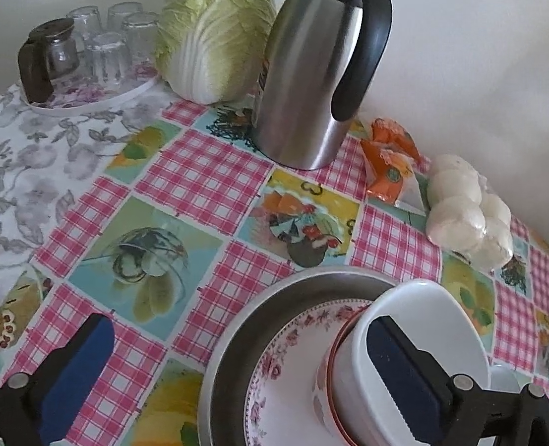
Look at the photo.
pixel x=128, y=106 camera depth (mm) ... 376
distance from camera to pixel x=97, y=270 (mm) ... 247
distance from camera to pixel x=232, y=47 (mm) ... 308
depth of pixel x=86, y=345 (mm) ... 80
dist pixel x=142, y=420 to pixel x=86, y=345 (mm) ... 168
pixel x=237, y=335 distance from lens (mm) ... 197
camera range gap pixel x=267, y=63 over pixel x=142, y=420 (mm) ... 112
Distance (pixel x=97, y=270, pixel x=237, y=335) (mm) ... 152
